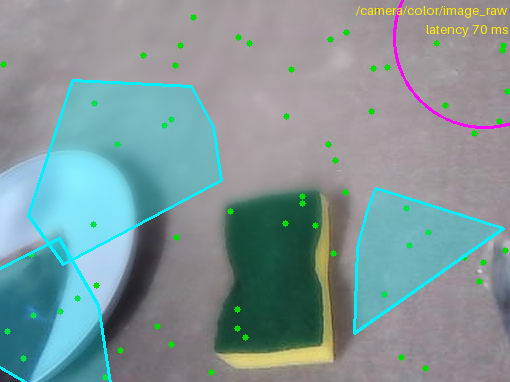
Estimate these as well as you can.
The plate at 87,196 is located 398 mm from the end effector's fingertips.
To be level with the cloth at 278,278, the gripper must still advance 195 mm.
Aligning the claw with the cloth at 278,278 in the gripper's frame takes 1 mm left and 141 mm down.
